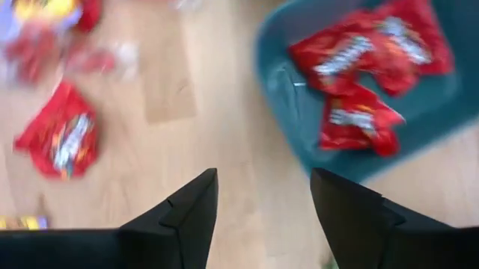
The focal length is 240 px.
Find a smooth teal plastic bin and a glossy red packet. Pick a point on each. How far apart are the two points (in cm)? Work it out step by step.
Smooth teal plastic bin: at (438, 107), depth ≈ 23.0 cm
Glossy red packet: at (360, 119), depth ≈ 20.6 cm
Gap across the image ≈ 8.9 cm
Depth gap = 23.0 − 20.6 = 2.4 cm
Distance = √(gap across the image² + depth gap²) = √(8.9² + 2.4²) = 9.2 cm
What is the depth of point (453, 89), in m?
0.23
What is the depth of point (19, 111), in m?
0.23
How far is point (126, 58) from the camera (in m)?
0.23
